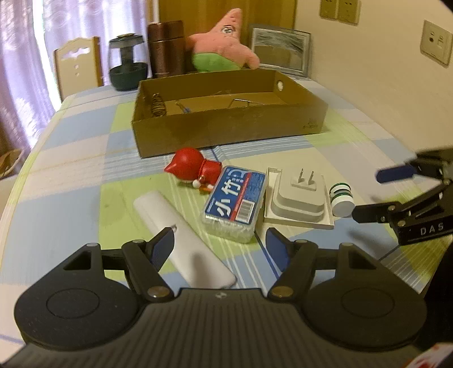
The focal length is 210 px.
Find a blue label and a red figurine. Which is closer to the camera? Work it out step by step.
Blue label: pixel (235, 197), depth ≈ 22.1 cm
Red figurine: pixel (187, 165), depth ≈ 25.3 cm
Depths: 22.1 < 25.3
Closer to the camera: blue label
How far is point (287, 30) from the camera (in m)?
0.570
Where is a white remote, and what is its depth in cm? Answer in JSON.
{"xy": [200, 267], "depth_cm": 18.5}
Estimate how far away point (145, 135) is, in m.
0.285
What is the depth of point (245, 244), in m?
0.215
